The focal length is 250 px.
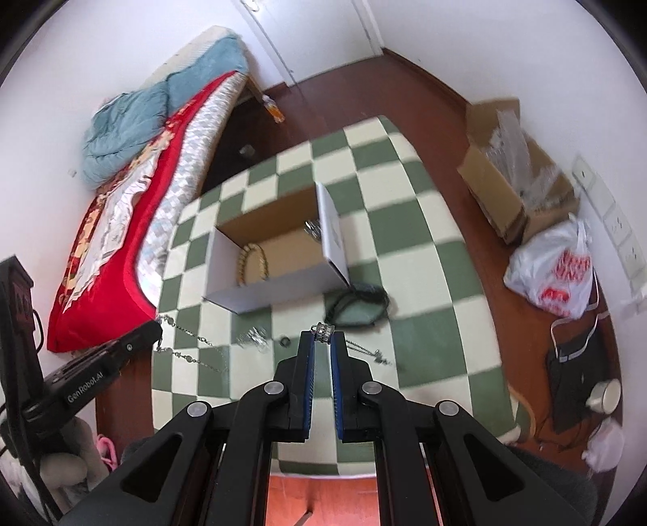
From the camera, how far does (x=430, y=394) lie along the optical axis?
0.725 ft

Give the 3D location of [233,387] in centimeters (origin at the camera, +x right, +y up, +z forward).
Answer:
(-12.4, -15.8, 31.1)

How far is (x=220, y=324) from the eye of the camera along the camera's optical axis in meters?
0.365

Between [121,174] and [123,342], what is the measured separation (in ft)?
6.426

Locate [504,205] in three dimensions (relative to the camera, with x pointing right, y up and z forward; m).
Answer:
(0.509, 0.193, 0.538)

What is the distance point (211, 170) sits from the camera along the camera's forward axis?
1555mm

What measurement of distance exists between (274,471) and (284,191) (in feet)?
1.460

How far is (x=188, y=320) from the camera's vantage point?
399 mm

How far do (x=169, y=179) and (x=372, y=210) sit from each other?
718 millimetres

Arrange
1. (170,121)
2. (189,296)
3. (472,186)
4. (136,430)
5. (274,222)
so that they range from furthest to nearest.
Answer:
(170,121)
(136,430)
(472,186)
(189,296)
(274,222)

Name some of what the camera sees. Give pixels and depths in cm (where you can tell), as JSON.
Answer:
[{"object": "beaded bracelet", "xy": [253, 263]}, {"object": "green-and-cream checked table", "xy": [424, 251], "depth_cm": 28.8}, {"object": "silver chain", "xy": [189, 359]}, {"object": "open cardboard box", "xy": [280, 247], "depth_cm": 37.7}, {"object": "small silver ring", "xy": [323, 331]}, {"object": "black cord", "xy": [358, 303]}]

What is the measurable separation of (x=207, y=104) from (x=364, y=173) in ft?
3.824

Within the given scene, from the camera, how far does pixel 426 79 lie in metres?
1.124

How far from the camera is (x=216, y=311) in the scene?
14.91 inches

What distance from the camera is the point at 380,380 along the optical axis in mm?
248

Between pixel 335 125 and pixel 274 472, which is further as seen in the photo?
pixel 335 125

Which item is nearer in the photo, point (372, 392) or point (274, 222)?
point (372, 392)

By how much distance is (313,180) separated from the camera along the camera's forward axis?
0.414 metres
